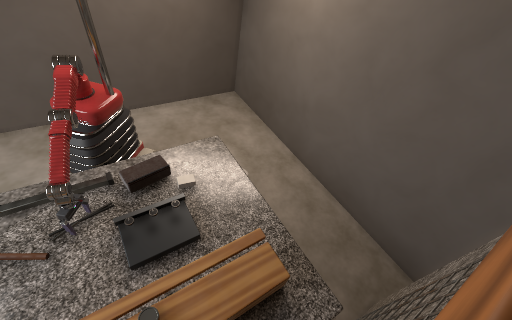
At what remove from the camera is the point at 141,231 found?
1266mm

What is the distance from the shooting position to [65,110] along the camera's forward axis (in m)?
1.226

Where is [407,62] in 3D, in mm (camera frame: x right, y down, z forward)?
(930, -599, 1479)

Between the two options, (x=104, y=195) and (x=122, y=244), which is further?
(x=104, y=195)

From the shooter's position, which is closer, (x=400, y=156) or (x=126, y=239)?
(x=126, y=239)

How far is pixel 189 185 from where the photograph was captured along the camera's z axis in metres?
1.557

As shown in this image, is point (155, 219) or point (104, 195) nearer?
point (155, 219)

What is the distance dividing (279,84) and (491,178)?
73.38 inches

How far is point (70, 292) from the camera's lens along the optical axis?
1.076 metres

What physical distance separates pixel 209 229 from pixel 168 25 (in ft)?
7.019

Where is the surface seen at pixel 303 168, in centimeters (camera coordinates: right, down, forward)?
(51.1, 9.1, 259.0)

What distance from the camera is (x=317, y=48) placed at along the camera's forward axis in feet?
6.615

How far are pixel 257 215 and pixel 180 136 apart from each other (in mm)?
1537

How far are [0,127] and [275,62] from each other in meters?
2.707

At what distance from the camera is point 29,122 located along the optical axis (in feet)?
7.726

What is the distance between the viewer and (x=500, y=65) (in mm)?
1149

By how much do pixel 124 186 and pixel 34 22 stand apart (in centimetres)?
162.0

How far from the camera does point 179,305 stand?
0.987 metres

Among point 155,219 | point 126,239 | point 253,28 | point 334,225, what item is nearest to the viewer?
point 126,239

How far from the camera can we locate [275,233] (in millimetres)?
1433

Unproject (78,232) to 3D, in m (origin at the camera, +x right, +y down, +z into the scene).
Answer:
(-0.930, 0.380, 1.261)

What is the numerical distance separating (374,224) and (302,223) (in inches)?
23.84

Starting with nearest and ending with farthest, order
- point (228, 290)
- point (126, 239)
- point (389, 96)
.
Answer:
point (228, 290), point (126, 239), point (389, 96)
